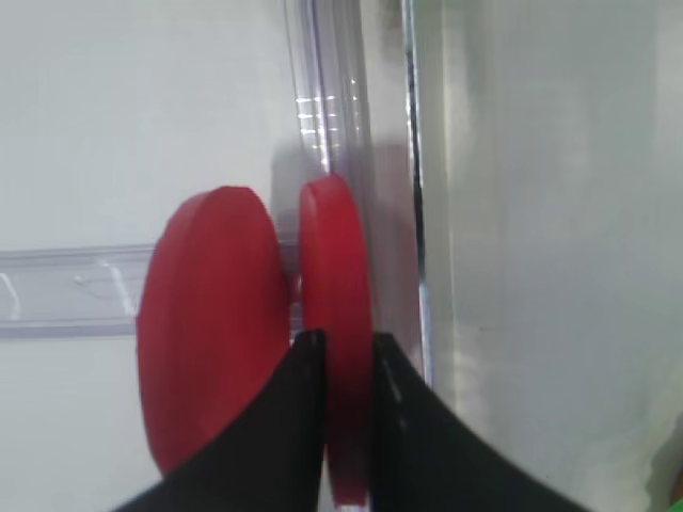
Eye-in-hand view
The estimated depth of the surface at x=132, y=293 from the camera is 194 mm.
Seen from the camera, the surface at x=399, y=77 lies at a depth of 157 mm.
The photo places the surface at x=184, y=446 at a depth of 108 mm.
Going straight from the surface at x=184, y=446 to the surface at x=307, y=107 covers 103 mm.
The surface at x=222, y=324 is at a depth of 127 mm.
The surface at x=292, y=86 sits 163 mm from the camera.
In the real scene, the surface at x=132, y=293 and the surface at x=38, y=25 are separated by 95 mm, point to point.
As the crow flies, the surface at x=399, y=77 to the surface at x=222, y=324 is 89 mm.
